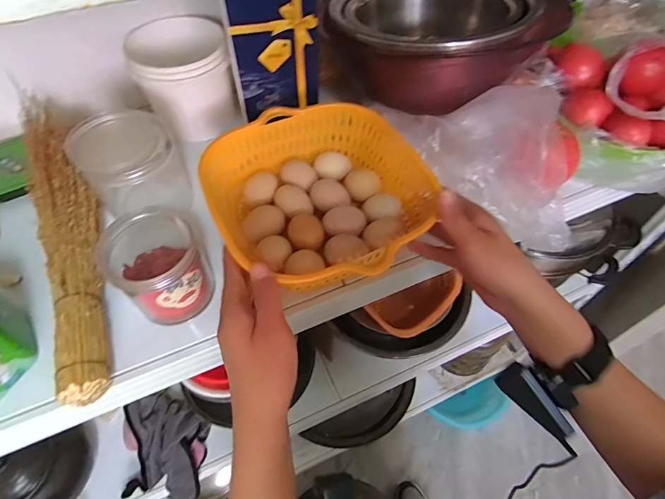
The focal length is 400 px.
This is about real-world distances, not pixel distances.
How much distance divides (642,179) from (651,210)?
41.4cm

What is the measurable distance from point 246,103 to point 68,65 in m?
0.379

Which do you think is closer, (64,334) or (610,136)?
(64,334)

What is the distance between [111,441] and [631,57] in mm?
1026

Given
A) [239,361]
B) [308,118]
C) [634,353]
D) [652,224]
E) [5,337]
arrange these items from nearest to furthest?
[239,361] → [5,337] → [308,118] → [652,224] → [634,353]

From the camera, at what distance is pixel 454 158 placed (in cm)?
45.7

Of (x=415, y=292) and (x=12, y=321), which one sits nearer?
(x=12, y=321)

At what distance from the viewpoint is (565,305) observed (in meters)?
0.358

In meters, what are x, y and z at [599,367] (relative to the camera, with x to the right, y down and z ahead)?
(0.236, 0.104, 0.355)

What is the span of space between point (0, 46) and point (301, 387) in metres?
0.722

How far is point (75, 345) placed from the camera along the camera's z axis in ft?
1.176

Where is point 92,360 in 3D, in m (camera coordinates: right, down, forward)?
(-0.213, 0.098, 0.357)

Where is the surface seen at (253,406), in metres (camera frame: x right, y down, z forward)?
(-0.061, 0.120, 0.309)

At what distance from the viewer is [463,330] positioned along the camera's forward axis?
0.880m

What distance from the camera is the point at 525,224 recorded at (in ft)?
1.414

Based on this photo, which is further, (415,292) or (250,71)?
(415,292)

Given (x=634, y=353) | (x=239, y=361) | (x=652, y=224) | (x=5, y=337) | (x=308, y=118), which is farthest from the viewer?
(x=634, y=353)

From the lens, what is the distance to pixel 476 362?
4.175ft

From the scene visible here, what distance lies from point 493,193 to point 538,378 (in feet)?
0.654

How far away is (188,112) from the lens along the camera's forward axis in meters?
0.540

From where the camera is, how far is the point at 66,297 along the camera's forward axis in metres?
0.382

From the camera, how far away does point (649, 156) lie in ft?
1.657

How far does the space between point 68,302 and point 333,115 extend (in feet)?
1.145
